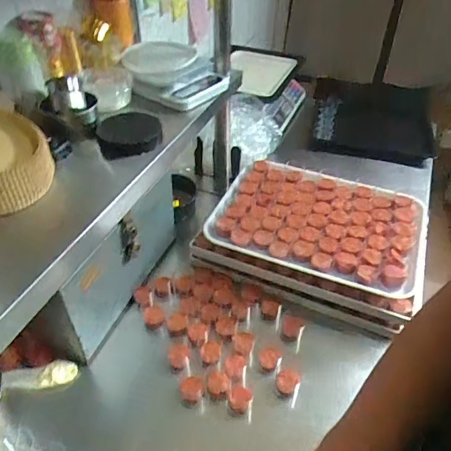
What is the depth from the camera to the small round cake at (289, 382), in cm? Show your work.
Opposite edges: (288, 368), (288, 396)
Real size across the view ≈ 4.8 cm
Size in pixels = 396 - 368 = 28 px
Focal length ≈ 420 px
Distance from the camera = focal length · real size / size in pixels = 420 · 4.8 / 28 = 72.0 cm
